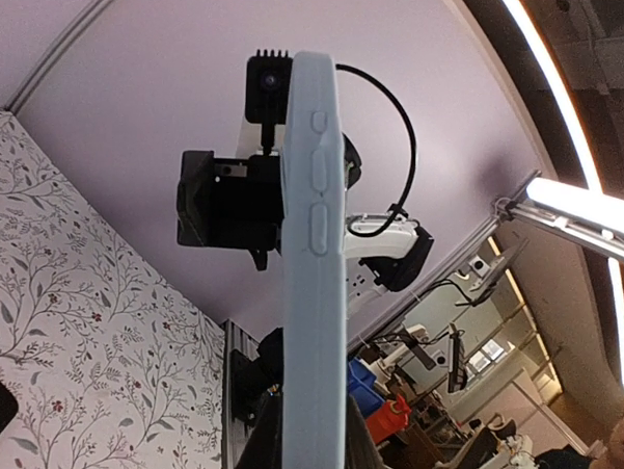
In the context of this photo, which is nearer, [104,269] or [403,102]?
[104,269]

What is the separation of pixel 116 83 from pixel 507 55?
270.7 centimetres

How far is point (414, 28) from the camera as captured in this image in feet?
2.331

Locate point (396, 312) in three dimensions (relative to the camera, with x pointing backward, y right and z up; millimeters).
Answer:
(-900, 221, -205)

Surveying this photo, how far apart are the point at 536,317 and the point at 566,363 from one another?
919 millimetres

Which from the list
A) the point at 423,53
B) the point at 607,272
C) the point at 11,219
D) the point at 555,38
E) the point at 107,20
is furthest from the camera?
the point at 607,272

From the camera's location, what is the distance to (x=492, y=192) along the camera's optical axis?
871 mm

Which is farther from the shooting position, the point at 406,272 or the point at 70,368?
the point at 406,272

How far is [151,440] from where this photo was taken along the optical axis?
1.180ft

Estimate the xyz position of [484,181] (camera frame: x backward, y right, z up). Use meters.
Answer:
(-0.857, 0.457, 0.139)

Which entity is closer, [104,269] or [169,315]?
[104,269]

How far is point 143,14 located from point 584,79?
2.635m

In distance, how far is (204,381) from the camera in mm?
557

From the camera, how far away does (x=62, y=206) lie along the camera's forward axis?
53.9 centimetres

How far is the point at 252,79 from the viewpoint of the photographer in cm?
22.9

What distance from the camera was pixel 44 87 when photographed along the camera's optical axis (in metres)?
0.581

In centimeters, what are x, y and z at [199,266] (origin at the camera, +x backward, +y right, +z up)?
(-77.4, -25.4, -7.3)

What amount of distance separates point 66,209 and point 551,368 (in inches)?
243.54

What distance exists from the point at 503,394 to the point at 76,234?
402.0 centimetres

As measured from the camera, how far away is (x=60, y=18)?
0.493 metres

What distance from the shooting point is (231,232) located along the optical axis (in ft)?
0.824

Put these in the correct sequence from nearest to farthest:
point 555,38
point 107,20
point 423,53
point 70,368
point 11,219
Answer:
1. point 70,368
2. point 11,219
3. point 107,20
4. point 423,53
5. point 555,38

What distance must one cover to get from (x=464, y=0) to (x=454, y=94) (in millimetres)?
2081
